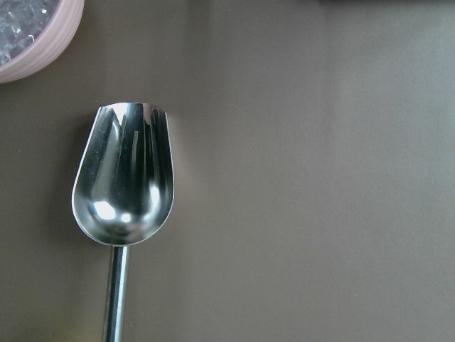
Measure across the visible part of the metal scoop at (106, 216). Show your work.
Physical size ≈ 8.6 cm
Endpoints: (71, 205), (155, 232)
Size in pixels = √((155 - 71)² + (232 - 205)²) = 88 px
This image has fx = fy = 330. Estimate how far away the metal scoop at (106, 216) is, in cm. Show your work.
Distance = focal length · physical size / size in pixels = 330 · 8.6 / 88 = 32.2 cm
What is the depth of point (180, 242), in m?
0.360
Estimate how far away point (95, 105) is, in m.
0.359
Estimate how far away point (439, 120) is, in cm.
35.9
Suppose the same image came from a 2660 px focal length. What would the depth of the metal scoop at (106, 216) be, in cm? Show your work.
Distance = focal length · physical size / size in pixels = 2660 · 8.6 / 88 = 260.0 cm
